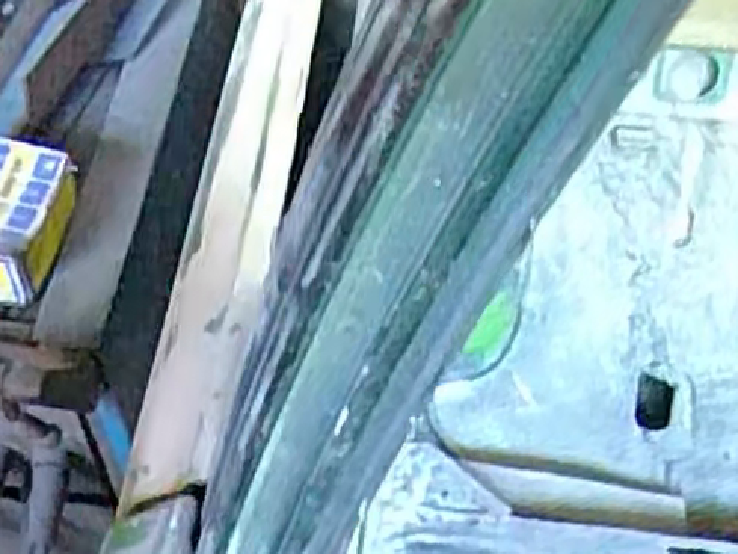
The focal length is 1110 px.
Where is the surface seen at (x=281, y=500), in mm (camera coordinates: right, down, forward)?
(-27, 68, 336)

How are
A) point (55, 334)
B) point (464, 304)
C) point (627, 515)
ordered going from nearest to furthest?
point (464, 304) < point (55, 334) < point (627, 515)

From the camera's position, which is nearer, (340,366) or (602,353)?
(340,366)

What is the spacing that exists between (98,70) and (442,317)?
845 mm

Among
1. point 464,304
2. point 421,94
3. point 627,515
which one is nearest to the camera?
point 421,94

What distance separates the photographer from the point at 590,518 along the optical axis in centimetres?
107.3

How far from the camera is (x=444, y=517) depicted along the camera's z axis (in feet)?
3.440

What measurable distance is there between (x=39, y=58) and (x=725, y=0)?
2.031ft

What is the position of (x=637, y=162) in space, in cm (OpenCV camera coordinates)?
(29.7, -12.7, 124.2)

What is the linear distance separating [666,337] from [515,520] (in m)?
0.298

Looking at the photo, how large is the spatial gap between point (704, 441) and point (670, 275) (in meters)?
0.194

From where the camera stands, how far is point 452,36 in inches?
8.69

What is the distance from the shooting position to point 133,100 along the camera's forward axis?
1.070 m

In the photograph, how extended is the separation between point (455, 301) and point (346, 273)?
1.27 inches

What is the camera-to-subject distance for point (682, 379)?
120.0cm

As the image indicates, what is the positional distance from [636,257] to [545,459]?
0.872 ft

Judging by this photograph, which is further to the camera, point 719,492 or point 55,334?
point 719,492

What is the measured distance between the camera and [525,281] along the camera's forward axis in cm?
122.1

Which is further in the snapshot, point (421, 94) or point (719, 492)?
point (719, 492)

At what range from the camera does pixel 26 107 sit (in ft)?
3.351

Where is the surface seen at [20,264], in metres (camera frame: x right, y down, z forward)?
(-0.282, -0.010, 0.889)

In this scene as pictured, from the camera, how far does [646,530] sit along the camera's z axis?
105.9 cm

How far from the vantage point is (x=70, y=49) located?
104.8cm
